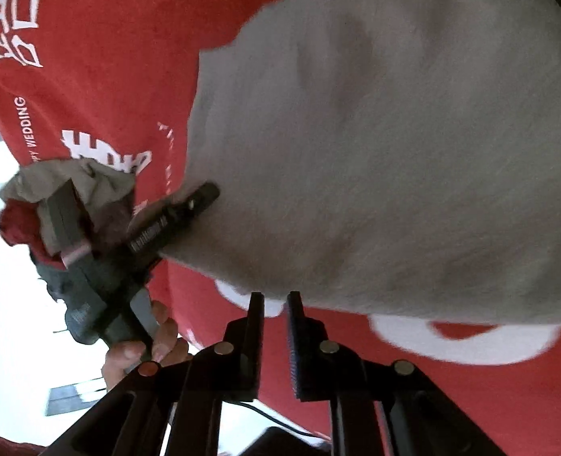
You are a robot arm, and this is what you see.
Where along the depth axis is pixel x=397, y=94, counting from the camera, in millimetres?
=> 111 mm
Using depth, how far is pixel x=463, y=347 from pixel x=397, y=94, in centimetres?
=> 14.6 cm
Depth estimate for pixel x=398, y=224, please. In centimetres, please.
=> 12.2 cm
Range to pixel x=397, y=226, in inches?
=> 4.8 in
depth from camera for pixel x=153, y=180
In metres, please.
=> 0.568 m
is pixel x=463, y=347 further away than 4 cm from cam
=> yes
